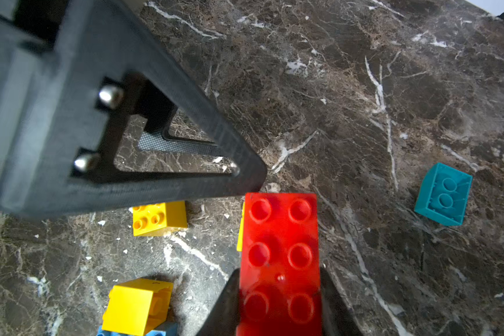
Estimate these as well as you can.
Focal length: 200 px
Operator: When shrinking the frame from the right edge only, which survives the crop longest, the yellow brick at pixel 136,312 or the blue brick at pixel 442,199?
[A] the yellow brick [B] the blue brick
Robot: [A]
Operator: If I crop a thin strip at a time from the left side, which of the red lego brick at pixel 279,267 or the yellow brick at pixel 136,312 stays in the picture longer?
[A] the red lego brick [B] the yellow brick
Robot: [A]
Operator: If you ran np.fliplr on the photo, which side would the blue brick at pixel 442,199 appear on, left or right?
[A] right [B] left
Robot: [B]
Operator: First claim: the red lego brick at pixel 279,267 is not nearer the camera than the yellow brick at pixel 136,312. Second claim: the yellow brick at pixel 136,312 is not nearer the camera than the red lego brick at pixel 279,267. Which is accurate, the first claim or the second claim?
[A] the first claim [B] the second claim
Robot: [B]
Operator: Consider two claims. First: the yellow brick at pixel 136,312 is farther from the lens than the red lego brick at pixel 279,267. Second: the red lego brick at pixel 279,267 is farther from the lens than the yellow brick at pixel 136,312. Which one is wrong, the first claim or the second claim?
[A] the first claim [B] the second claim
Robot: [B]
